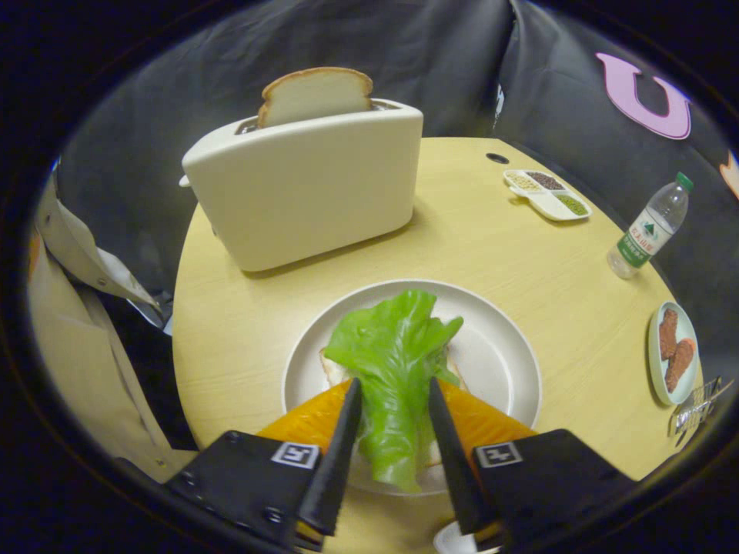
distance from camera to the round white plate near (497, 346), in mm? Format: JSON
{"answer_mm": 190}
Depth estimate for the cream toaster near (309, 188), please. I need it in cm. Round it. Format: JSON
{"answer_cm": 20}
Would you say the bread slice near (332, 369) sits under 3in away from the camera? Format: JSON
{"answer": false}
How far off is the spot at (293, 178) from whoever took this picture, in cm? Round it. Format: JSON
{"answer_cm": 18}
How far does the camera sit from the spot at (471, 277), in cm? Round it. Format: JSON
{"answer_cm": 26}
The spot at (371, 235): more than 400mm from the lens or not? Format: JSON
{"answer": false}
